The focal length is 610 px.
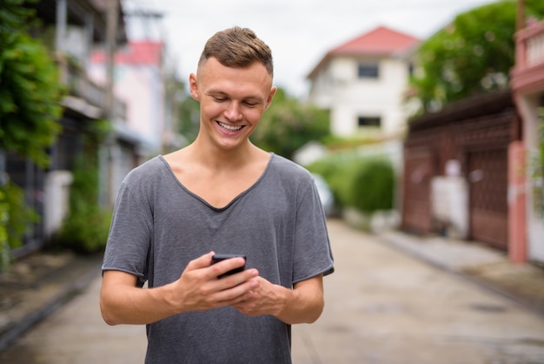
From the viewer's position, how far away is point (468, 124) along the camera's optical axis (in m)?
14.4

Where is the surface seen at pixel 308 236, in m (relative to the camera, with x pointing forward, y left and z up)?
(1.80, -0.11, -0.16)

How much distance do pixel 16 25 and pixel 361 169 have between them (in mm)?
14859

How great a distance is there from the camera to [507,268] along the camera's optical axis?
10.9m

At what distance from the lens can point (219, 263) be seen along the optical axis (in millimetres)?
1464

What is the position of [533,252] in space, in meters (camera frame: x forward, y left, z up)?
(11.07, -4.72, -1.28)

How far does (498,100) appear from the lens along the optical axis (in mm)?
12555

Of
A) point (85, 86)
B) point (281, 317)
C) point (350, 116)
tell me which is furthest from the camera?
point (350, 116)

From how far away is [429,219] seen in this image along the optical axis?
54.7 ft

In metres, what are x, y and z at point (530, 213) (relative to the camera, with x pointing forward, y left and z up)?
(11.20, -4.73, -0.58)

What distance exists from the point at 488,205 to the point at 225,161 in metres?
12.6

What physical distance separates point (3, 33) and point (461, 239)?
12.0 meters

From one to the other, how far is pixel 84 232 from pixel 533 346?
29.1 ft

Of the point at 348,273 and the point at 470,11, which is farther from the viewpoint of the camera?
the point at 470,11

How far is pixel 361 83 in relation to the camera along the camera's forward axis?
35.8 meters

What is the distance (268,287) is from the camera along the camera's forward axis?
1563 mm

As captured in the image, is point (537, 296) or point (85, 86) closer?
point (537, 296)

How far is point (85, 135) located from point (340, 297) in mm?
9295

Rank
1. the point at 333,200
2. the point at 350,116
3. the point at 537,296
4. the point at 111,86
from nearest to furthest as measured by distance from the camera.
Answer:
1. the point at 537,296
2. the point at 111,86
3. the point at 333,200
4. the point at 350,116

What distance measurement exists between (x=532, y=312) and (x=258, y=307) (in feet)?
24.2

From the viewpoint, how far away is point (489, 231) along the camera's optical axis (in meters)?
13.3

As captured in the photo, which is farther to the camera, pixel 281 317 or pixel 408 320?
pixel 408 320

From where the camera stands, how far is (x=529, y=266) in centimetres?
1097
